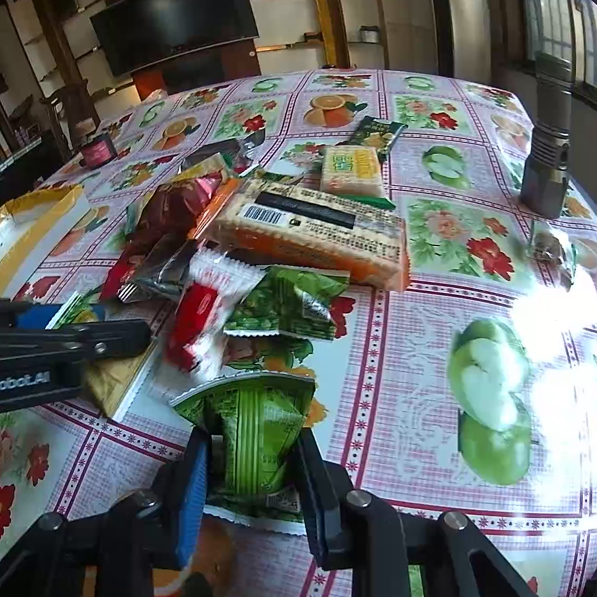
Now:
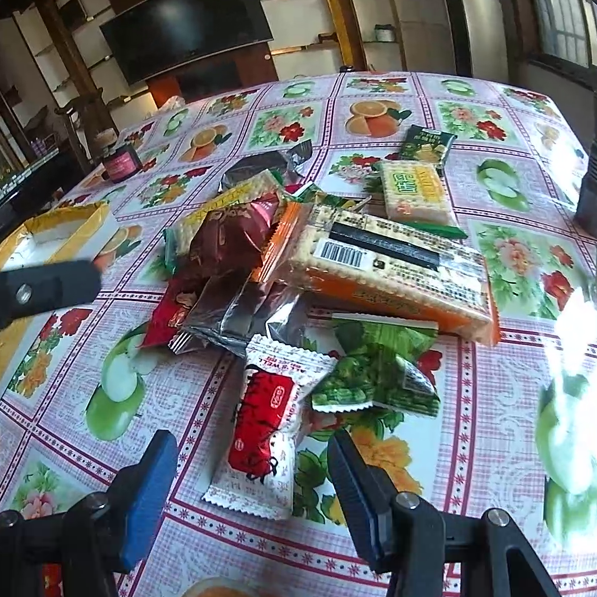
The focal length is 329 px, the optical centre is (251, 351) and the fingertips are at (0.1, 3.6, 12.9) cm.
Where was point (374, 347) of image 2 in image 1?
[276, 280]
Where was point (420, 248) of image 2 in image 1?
[338, 211]
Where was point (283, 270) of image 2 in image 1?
[214, 229]
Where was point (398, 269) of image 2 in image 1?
[313, 226]
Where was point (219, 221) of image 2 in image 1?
[165, 192]
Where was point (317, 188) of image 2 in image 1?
[260, 168]
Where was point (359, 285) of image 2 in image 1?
[276, 239]
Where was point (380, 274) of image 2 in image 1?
[294, 230]
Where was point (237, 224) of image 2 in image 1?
[179, 194]
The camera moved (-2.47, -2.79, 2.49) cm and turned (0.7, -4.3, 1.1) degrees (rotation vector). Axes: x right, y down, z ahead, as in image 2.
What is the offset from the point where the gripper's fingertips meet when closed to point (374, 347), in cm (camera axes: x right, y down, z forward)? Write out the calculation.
In image 1: (276, 280)
Lens distortion: too large to triangulate
Depth by eye ≈ 11.5 cm
Right of the camera ≈ 4.5 cm
Down from the camera ≈ -0.1 cm
From the fingertips = (right, down, depth) - fingertips = (4.5, -0.1, 11.5) - (0.1, 3.6, 12.9) = (4.4, -3.7, -1.4) cm
Would the fingertips close on that exact spot? no
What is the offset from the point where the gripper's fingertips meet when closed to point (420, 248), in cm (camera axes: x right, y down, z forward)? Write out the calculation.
In image 1: (338, 211)
Lens distortion: too large to triangulate
Depth by eye ≈ 14.7 cm
Right of the camera ≈ 8.7 cm
Down from the camera ≈ -5.3 cm
From the fingertips = (right, down, depth) - fingertips = (8.7, -5.3, 14.7) - (0.1, 3.6, 12.9) = (8.6, -8.9, 1.8) cm
Would the fingertips close on that exact spot? no
